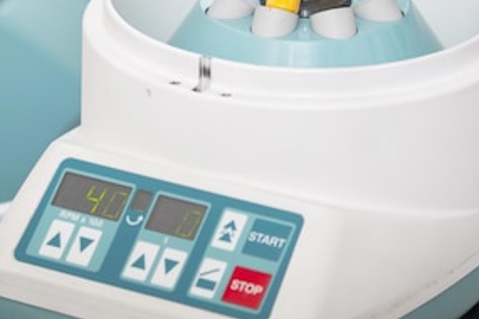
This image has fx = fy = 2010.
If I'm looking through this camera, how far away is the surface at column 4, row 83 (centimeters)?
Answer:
roughly 156.8 centimeters
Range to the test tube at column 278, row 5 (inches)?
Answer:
roughly 45.3 inches
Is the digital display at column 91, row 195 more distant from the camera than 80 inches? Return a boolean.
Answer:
false
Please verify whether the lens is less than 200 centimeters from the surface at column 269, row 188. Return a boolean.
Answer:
true
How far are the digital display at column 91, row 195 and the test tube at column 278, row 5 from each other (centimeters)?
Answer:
roughly 15.0 centimeters
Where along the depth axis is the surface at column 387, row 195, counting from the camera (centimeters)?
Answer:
roughly 107.8 centimeters
